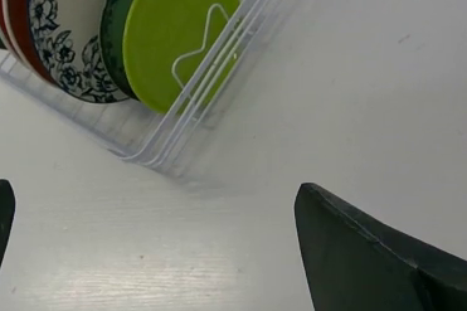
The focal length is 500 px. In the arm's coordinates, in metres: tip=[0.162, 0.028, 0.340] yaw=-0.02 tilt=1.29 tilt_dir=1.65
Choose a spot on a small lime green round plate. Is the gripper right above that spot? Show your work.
Small lime green round plate: at (166, 19)
Going straight down, the gripper lands at: (287, 290)
Gap right in the picture ≈ -0.072 m
Gap up in the picture ≈ 0.223 m
Picture right, in the arm's axes = (cos(yaw), sin(yaw)) = (cos(-0.02), sin(-0.02)) = (1.000, -0.020)
Picture up, in the arm's axes = (-sin(yaw), cos(yaw)) = (0.020, 1.000)
Move = gap right * picture right + gap up * picture up = -0.072 * (1.000, -0.020) + 0.223 * (0.020, 1.000) = (-0.068, 0.224) m
Goal = tip + move = (0.162, 0.028) + (-0.068, 0.224) = (0.094, 0.252) m
Distance to move = sqrt((-0.068)^2 + 0.224^2) = 0.234 m
Lined up (within 0.02 m)? 0.234 >= 0.02, so no
